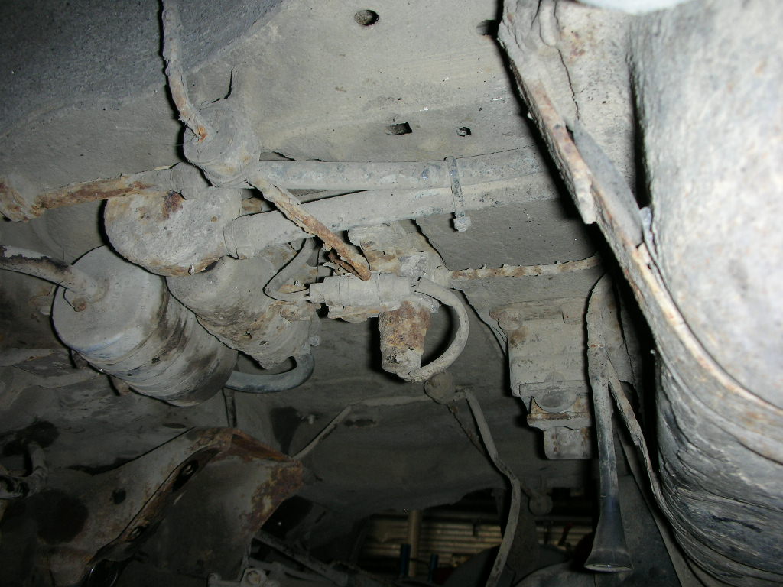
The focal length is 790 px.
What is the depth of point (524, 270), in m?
0.575
